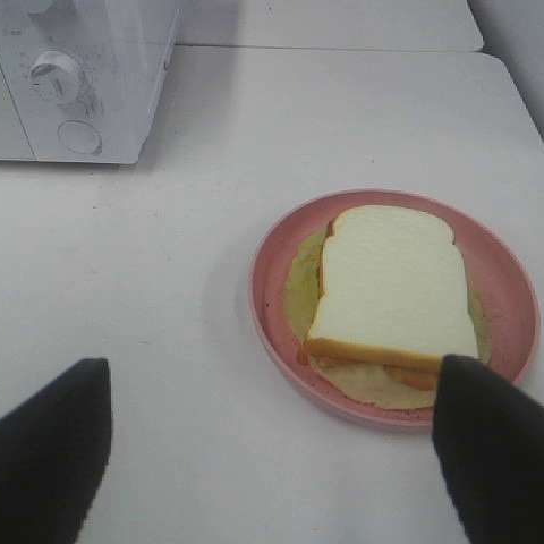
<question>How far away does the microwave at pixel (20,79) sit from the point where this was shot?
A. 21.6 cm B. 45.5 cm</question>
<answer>B</answer>
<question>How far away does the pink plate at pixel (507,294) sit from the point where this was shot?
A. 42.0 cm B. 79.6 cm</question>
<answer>A</answer>
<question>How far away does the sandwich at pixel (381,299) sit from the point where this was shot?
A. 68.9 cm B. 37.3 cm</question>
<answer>B</answer>
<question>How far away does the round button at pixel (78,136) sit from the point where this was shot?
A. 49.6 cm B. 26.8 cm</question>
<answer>A</answer>
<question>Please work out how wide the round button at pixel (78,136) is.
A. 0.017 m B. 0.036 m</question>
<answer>B</answer>
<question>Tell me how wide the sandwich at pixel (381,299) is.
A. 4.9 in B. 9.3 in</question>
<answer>A</answer>
